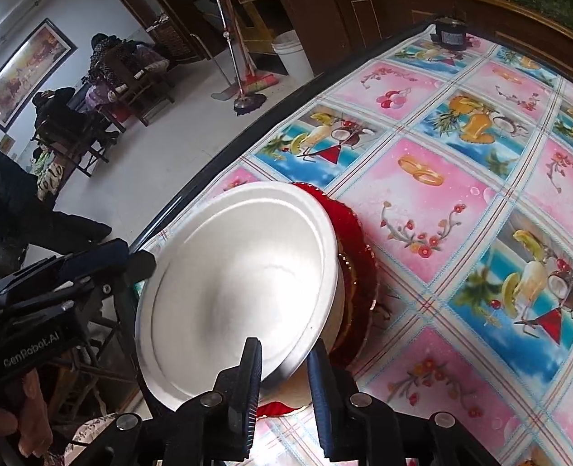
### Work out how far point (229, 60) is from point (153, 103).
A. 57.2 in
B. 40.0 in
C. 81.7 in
B

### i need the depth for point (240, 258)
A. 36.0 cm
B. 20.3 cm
B

